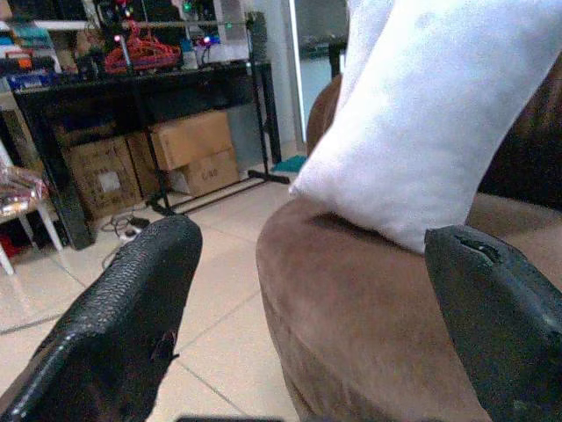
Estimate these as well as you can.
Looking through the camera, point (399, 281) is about 45.0cm away.
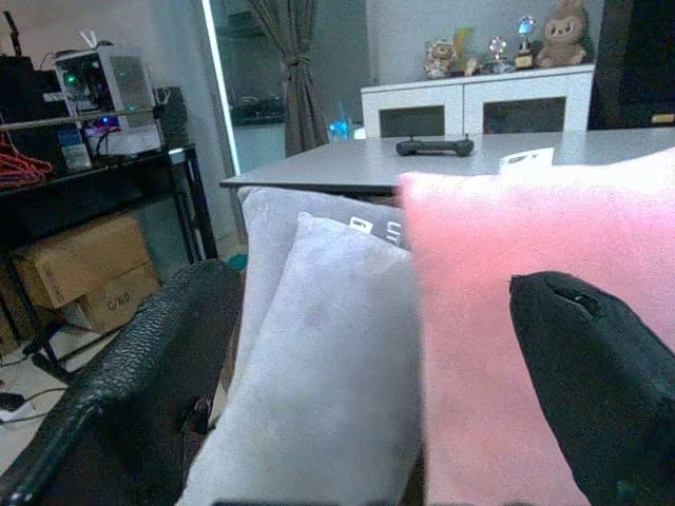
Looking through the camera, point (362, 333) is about 46.4cm away.
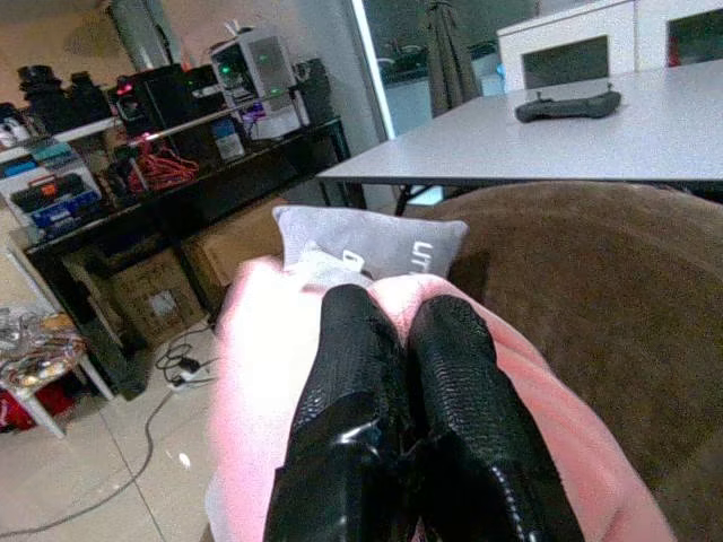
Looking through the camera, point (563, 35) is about 117.5cm away.
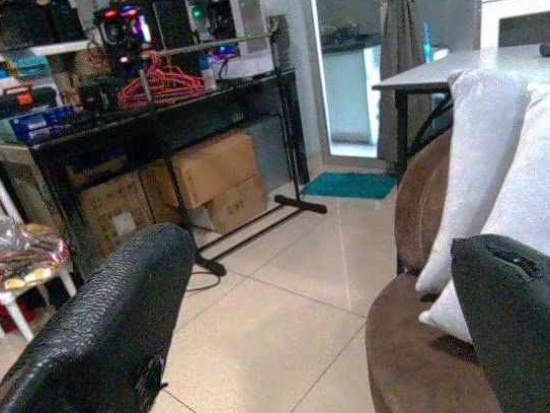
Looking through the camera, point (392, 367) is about 69.1cm away.
